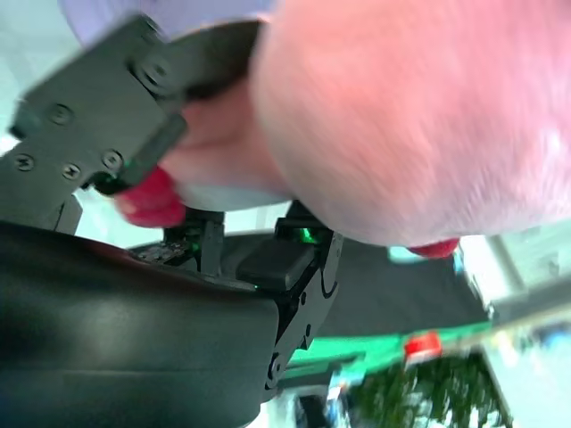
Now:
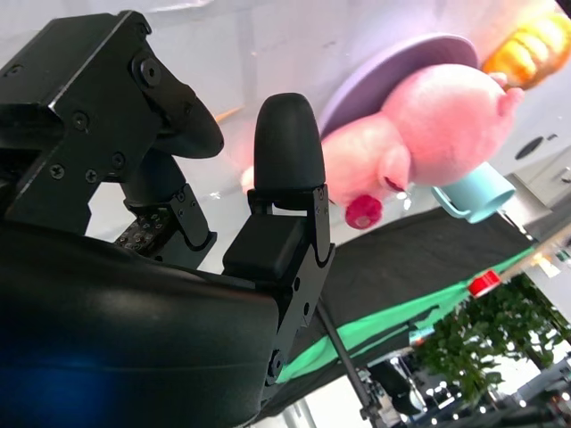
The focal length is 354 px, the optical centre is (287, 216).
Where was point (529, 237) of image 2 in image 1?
[491, 310]
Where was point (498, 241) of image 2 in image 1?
[453, 303]
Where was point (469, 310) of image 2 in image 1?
[420, 366]
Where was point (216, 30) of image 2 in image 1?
out of view
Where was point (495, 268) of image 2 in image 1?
[439, 331]
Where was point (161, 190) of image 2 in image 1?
moved
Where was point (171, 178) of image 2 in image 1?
moved
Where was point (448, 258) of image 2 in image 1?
[389, 302]
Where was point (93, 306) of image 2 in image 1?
on the gripper
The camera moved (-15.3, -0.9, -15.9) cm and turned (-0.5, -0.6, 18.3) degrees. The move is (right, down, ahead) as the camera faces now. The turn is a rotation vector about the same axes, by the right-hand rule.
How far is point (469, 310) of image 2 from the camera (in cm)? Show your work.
In image 1: (420, 366)
Lens distortion: small
Corrected for the turn = (420, 366) rotated by (0.5, 0.6, -18.3) degrees = (464, 313)
Shift in x = 464 - 469 = -5 px, too small to triangulate
Depth ~ 449.2 cm
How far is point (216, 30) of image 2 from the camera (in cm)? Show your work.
In image 1: out of view, so can't triangulate
Depth ~ 22.5 cm
